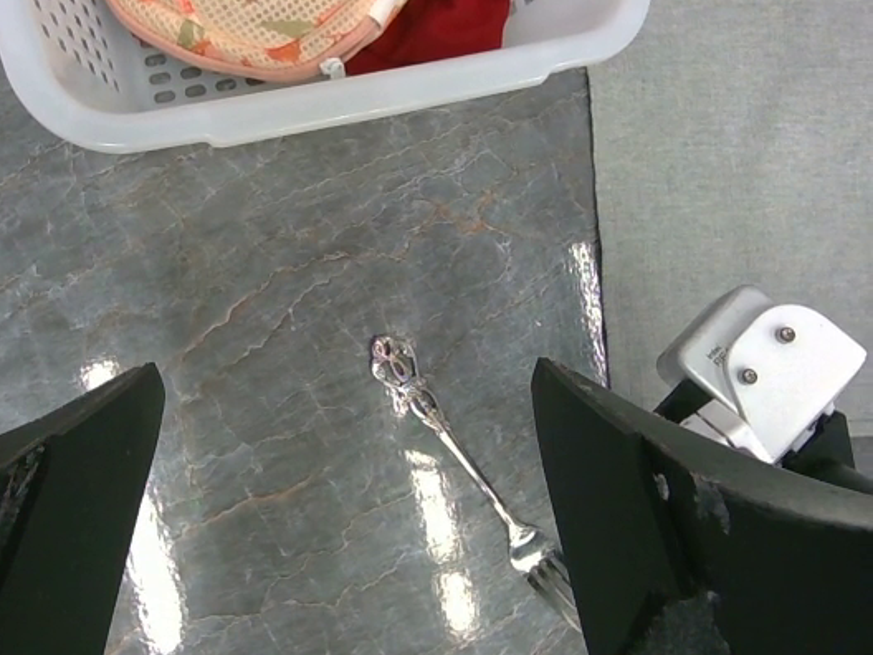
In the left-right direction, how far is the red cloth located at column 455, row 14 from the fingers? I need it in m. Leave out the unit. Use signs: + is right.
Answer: 0.052
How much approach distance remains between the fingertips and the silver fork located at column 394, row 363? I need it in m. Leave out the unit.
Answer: 0.119
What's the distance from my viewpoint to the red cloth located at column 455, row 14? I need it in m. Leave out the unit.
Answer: 0.316
